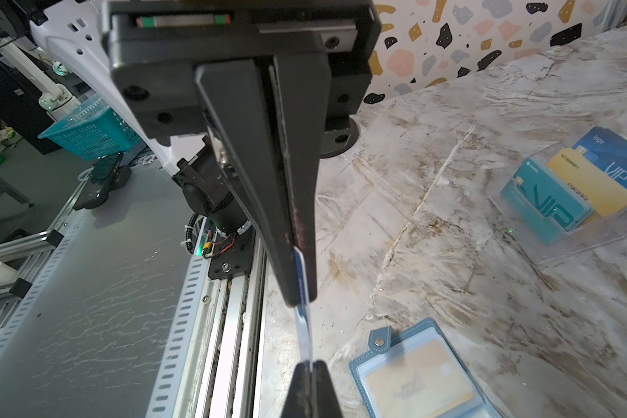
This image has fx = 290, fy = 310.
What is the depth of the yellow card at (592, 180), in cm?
29.0
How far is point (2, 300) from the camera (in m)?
0.572
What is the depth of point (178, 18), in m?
0.095
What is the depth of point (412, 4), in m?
0.556
